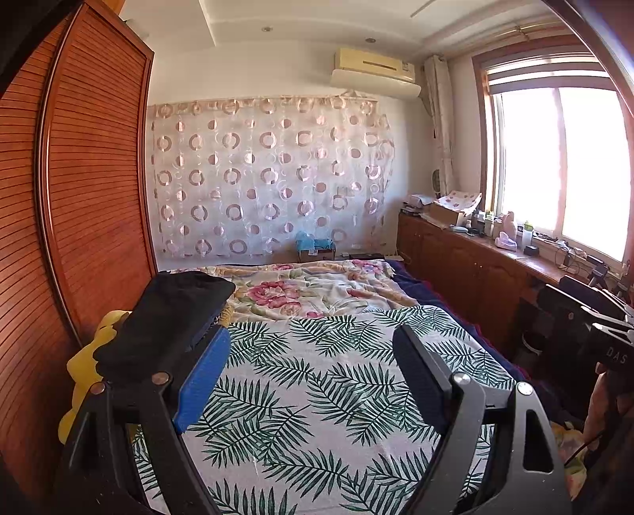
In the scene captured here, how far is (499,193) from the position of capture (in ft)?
4.717

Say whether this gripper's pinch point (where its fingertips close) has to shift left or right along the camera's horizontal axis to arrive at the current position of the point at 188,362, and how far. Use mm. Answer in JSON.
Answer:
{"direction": "left", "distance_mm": 48}

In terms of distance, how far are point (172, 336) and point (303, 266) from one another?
3.771 ft

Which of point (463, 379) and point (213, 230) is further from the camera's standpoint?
point (213, 230)

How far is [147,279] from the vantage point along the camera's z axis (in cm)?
100.9

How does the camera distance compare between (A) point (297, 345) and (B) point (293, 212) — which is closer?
(A) point (297, 345)

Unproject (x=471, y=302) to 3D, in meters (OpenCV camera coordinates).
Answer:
(1.064, 0.238, 1.369)

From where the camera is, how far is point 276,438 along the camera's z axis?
10.58 inches

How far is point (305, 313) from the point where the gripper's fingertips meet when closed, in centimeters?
89.8

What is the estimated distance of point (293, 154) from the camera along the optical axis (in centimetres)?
183.7

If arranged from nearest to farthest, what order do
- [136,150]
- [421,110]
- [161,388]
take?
[161,388] < [136,150] < [421,110]

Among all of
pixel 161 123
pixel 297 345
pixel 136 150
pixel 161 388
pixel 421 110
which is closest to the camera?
pixel 161 388

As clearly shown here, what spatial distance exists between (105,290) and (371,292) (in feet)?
3.845

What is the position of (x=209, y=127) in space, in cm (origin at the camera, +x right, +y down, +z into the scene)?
(-81.5, -111.0, 160.7)

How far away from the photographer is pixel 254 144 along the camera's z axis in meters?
1.745

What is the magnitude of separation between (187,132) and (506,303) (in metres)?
2.536

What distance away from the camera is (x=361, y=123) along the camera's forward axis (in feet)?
5.963

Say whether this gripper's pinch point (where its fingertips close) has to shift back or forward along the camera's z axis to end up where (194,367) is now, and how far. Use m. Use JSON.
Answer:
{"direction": "back", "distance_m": 0.051}

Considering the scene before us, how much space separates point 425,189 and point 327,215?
3.335 ft

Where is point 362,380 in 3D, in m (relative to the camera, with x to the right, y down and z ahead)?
(0.085, 0.188, 0.369)

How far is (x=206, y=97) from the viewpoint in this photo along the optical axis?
151.1 cm

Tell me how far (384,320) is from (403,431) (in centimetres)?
28.6

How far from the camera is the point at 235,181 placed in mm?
1820

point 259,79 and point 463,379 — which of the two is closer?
point 463,379

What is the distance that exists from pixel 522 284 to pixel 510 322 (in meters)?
0.241

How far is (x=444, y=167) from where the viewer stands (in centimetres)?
175.5

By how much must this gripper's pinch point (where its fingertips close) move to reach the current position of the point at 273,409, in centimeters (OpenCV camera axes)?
(-5.6, 17.5, 18.6)
